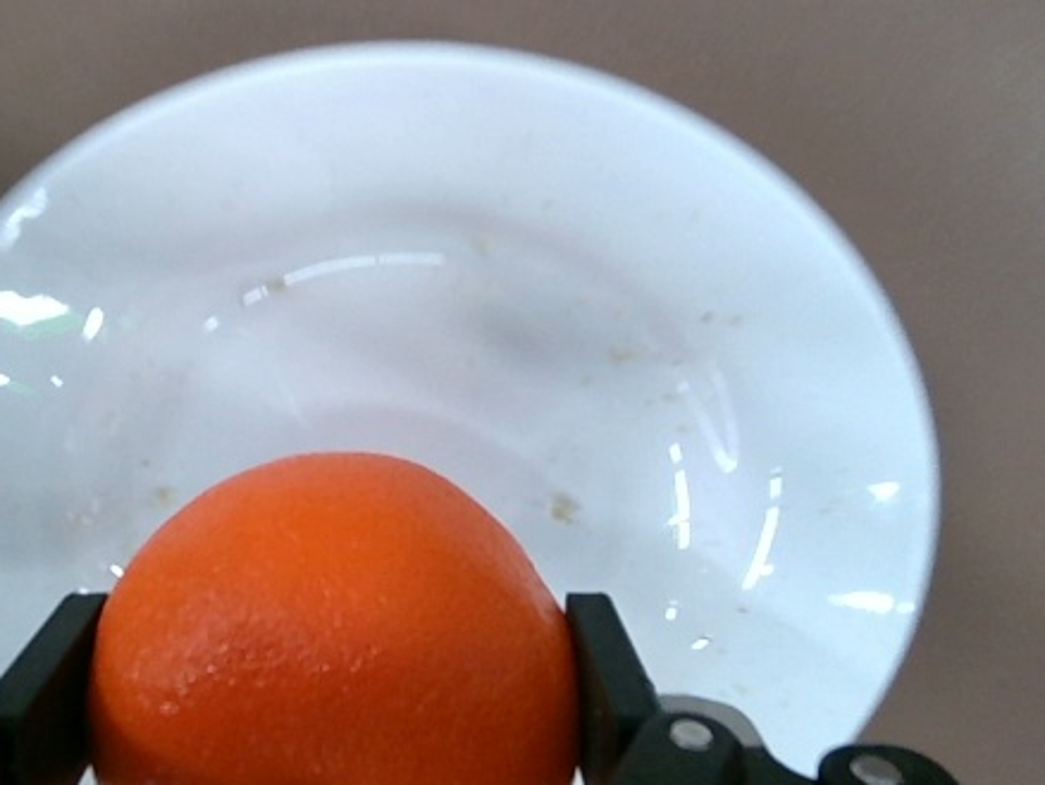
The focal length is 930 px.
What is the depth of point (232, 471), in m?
0.22
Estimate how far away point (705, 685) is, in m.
0.22
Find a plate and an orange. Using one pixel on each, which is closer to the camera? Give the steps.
Plate: at (487, 266), depth: about 20.1 cm
Orange: at (332, 654), depth: about 12.2 cm
Depths: 12.2 < 20.1
Answer: orange
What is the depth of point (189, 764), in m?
0.12
